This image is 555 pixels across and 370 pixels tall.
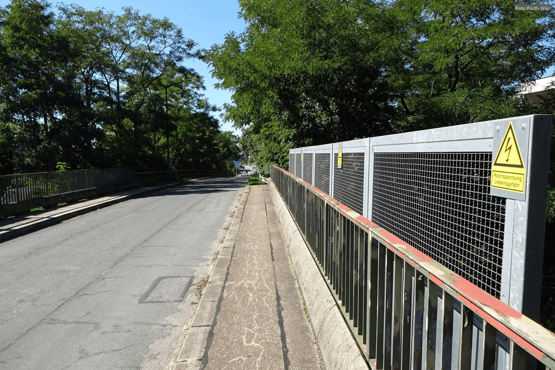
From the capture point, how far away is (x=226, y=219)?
12.8m

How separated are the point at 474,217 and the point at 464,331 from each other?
0.62 m

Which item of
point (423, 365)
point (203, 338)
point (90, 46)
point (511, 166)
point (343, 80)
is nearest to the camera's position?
point (511, 166)

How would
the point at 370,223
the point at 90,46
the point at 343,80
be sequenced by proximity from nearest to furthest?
the point at 370,223, the point at 343,80, the point at 90,46

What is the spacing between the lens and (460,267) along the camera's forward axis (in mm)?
2141

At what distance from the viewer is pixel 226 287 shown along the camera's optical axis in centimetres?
555

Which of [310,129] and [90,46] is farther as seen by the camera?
[90,46]

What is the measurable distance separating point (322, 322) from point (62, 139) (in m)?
23.1

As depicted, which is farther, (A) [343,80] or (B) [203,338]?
(A) [343,80]

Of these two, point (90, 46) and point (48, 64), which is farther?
point (90, 46)

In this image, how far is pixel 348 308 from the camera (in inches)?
134

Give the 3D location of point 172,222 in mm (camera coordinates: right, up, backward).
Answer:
(-3333, -1199, -12109)

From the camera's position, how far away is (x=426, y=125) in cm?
1443

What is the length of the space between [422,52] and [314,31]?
15.2 feet

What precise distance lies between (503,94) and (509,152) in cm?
1652

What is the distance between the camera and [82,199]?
17.6 meters

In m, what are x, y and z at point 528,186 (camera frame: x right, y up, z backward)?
(0.96, -0.01, -1.47)

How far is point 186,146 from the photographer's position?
5006cm

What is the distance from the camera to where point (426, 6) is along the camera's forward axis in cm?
1529

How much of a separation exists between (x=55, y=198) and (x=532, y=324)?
664 inches

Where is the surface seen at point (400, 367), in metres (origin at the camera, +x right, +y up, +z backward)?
(0.72, -1.07, -2.25)

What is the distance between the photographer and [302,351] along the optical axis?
3789 millimetres

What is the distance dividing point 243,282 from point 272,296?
70cm
